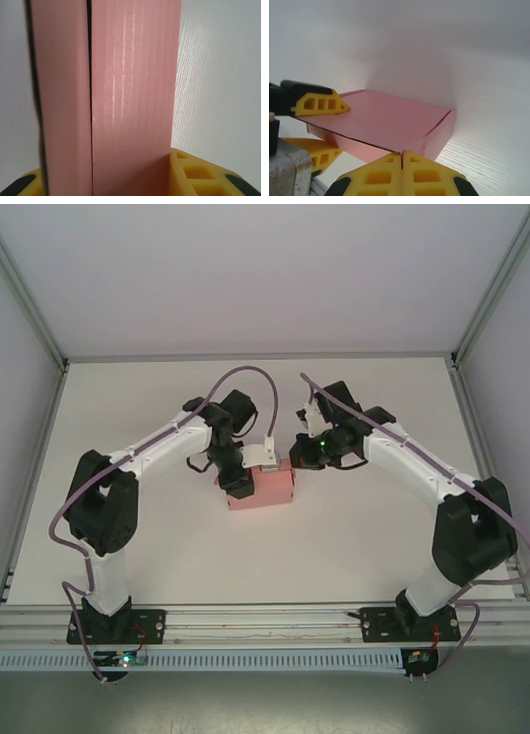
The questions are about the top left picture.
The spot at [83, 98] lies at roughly 0.054 m from the camera.
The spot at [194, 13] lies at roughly 0.168 m from the camera.
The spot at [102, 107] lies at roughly 0.060 m from the camera.
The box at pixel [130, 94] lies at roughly 0.063 m from the camera.
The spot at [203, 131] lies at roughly 0.185 m from the camera.
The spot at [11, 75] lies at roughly 0.154 m from the camera.
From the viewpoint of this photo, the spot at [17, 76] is 0.155 m away.
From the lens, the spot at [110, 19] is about 0.056 m away.
